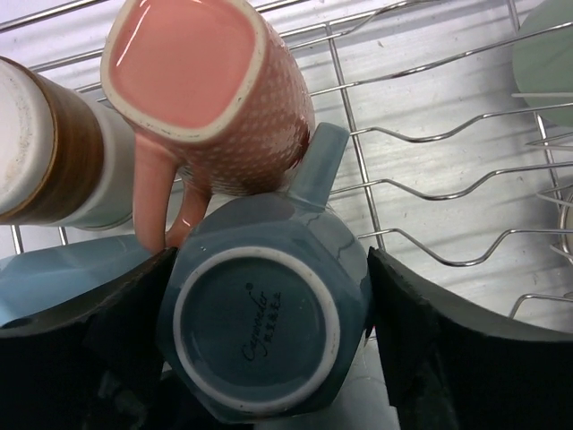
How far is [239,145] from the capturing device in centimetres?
11.9

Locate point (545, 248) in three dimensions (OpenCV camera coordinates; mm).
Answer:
(165, 20, 225)

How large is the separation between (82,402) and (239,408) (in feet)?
0.129

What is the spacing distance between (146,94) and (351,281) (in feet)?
0.281

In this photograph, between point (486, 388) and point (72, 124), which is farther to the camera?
point (72, 124)

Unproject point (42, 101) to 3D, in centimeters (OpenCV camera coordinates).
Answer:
(-9.7, -4.5, 13.4)

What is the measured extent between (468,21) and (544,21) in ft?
0.200

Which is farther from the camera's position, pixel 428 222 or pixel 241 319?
pixel 428 222

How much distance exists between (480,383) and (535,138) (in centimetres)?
21.7

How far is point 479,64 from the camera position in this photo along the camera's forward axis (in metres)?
0.228

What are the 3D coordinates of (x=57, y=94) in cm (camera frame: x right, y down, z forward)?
(-9.8, -5.1, 14.4)

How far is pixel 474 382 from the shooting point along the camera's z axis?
0.225ft

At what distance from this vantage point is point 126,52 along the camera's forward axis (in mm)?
109

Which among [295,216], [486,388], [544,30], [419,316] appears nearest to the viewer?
[486,388]

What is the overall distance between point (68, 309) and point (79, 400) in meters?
0.022

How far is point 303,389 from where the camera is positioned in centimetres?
9.7

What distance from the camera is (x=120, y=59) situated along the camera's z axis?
109 millimetres

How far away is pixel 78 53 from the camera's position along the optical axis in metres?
0.244

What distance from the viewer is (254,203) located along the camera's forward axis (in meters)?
0.125

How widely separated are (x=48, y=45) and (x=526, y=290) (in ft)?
1.208

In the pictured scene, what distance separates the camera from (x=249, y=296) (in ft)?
0.327

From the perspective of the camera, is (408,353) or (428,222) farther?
(428,222)

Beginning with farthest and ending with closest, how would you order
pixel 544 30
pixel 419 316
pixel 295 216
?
pixel 544 30 > pixel 295 216 > pixel 419 316
